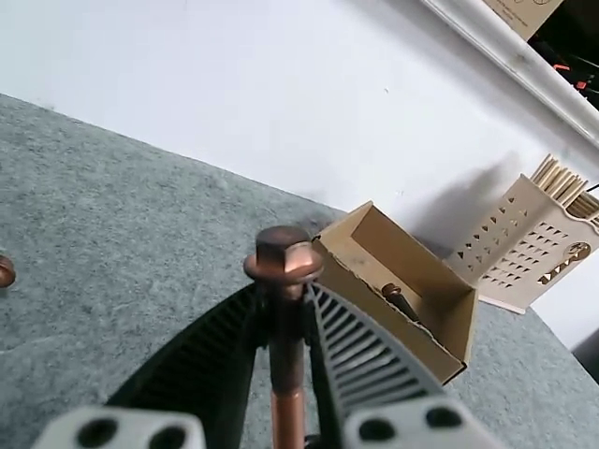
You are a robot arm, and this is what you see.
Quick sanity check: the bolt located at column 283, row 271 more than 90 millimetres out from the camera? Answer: yes
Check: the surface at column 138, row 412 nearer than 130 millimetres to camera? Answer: yes
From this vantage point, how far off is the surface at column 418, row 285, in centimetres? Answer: roughly 47 centimetres
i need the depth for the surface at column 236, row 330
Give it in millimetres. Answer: roughly 109 millimetres
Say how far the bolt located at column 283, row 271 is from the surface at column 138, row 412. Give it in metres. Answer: roughly 0.05 metres
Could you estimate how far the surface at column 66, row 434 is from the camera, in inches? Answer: roughly 3 inches
